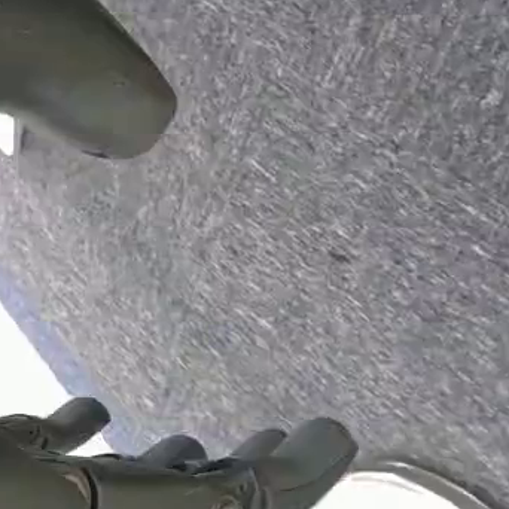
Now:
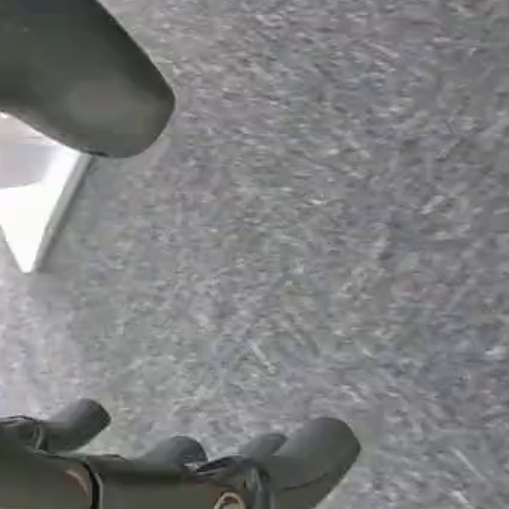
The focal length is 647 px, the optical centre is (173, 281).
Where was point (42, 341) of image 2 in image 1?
[46, 219]
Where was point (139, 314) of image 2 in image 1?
[131, 164]
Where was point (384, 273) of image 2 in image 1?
[366, 50]
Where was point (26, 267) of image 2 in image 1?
[7, 149]
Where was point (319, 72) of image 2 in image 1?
out of view
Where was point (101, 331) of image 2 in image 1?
[99, 191]
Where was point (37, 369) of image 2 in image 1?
[48, 246]
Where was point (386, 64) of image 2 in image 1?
out of view
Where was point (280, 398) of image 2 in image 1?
[288, 205]
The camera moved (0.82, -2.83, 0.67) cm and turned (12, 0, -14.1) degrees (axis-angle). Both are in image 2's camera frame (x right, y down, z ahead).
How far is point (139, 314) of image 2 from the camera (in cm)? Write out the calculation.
Same point in image 1: (131, 164)
Lens distortion: small
Corrected for the turn = (131, 164) rotated by (-12, 0, 14.1) degrees = (145, 293)
Disparity in y = 293 - 314 = -21 px
Pixels from centre = 293 - 281 = 12 px
Depth = (focal length * move down - pixels from centre * move ahead) / disparity = (647 * (-2.83) - 12 * 0.67) / (-21) = (-1831.01 - 8.04) / (-21) = -1839.05 / (-21) = 87.6 cm
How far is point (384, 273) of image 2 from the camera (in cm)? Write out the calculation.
Same point in image 1: (366, 50)
Lens distortion: small
Corrected for the turn = (366, 50) rotated by (-12, 0, 14.1) degrees = (390, 243)
Disparity in y = 243 - 273 = -30 px
Pixels from centre = 243 - 281 = -38 px
Depth = (focal length * move down - pixels from centre * move ahead) / disparity = (647 * (-2.83) - (-38) * 0.67) / (-30) = (-1831.01 - (-25.46)) / (-30) = -1805.55 / (-30) = 60.2 cm
